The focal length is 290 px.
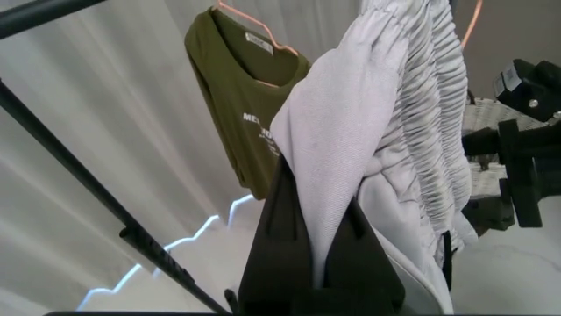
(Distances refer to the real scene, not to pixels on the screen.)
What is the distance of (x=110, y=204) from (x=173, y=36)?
26.72 inches

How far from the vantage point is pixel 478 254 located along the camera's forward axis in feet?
3.533

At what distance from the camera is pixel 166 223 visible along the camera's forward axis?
1.371m

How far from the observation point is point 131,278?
1.373 m

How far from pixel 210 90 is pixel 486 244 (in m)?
1.174

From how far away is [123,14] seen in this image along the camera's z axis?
87.0 centimetres

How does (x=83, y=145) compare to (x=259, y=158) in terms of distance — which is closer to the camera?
(x=259, y=158)

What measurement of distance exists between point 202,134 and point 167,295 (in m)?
0.743

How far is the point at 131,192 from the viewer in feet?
3.938

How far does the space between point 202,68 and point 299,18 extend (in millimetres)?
788

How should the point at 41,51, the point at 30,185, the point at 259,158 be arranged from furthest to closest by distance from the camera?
the point at 30,185
the point at 41,51
the point at 259,158

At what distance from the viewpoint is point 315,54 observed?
4.275ft

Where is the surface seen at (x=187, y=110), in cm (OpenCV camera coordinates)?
(-36.3, -19.9, 112.7)

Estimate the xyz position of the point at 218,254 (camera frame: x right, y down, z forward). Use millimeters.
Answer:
(-288, 458, 1369)

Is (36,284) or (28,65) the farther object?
(36,284)

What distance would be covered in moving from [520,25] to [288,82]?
1.397m

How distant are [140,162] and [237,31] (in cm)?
85.9

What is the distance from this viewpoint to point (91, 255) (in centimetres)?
122.5

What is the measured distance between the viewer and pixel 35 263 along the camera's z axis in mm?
1131

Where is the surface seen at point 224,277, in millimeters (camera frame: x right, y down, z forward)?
(-241, 532, 1279)

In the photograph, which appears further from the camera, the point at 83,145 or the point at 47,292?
the point at 47,292

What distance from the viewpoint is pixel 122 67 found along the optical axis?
0.929 metres

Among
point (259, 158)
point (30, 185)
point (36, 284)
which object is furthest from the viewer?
point (36, 284)
